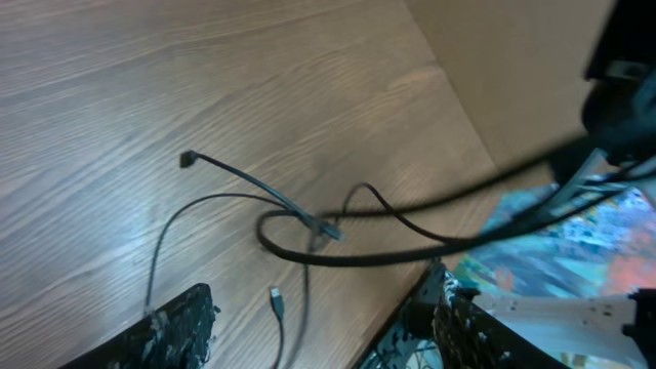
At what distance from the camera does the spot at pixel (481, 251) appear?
117.7 centimeters
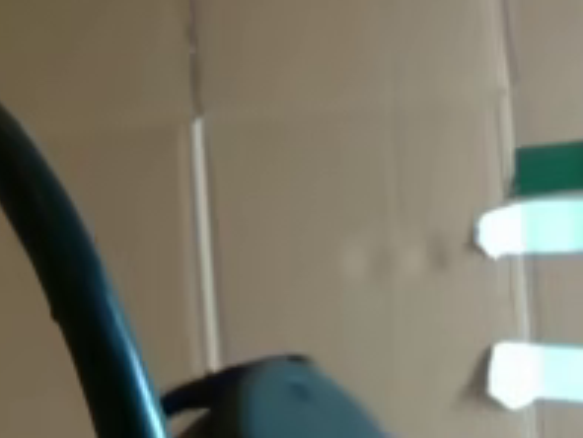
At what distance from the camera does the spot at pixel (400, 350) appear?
96.2 centimeters
